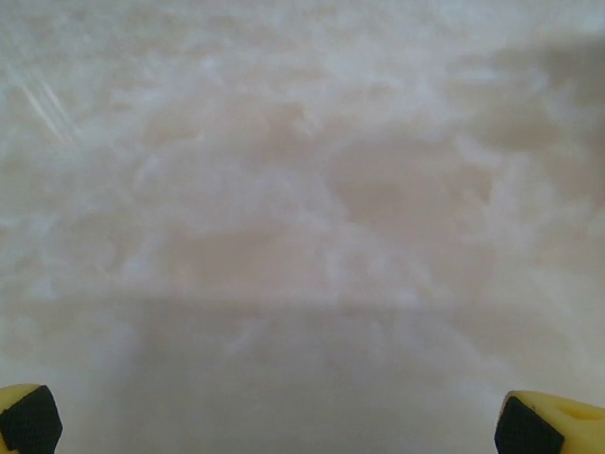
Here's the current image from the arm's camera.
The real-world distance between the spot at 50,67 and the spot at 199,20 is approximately 4.0 inches.
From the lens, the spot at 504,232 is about 7.4 inches away.
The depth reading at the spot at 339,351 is 6.4 inches.
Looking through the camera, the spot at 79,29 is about 12.1 inches away.
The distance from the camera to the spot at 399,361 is 6.3 inches.
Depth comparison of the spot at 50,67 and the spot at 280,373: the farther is the spot at 50,67.
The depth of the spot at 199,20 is 11.8 inches.
